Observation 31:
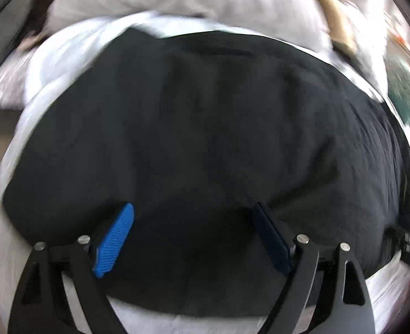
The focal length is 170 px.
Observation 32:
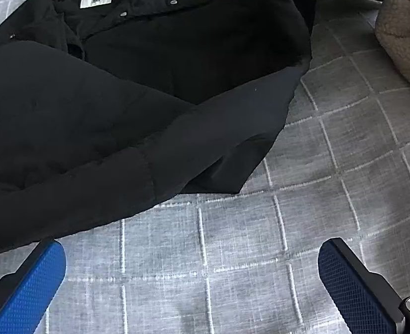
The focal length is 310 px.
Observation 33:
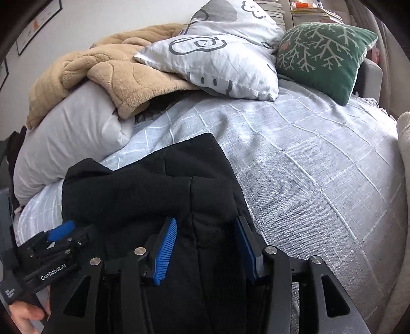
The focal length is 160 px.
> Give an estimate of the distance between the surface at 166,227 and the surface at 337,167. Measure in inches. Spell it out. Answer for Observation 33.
Eight inches
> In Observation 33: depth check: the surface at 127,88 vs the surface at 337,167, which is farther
The surface at 127,88
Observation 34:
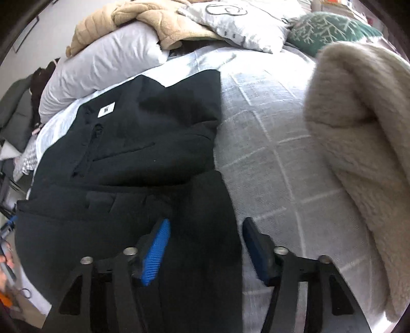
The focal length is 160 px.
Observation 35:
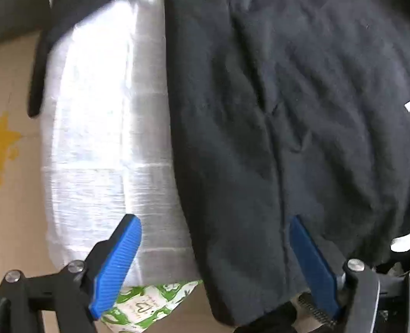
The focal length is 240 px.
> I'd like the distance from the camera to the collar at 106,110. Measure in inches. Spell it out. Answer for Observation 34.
Thirteen inches
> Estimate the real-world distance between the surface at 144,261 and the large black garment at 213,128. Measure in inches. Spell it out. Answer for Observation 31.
Five inches
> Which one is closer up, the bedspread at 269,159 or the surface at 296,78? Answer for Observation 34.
The bedspread at 269,159
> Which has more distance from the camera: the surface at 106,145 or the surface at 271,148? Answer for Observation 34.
The surface at 106,145
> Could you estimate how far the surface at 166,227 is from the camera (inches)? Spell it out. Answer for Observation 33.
Four inches
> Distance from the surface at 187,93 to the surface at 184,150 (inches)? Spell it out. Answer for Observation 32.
Six inches
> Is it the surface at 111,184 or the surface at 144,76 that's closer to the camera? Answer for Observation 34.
The surface at 111,184
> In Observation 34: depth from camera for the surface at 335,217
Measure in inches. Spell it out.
Four inches
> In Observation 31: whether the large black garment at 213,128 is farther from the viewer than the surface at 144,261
Yes
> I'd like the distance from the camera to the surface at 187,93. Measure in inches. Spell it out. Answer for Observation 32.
Thirteen inches
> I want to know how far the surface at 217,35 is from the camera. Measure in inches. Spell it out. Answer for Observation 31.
Eight inches
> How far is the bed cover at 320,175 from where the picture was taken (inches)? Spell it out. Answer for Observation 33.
Six inches
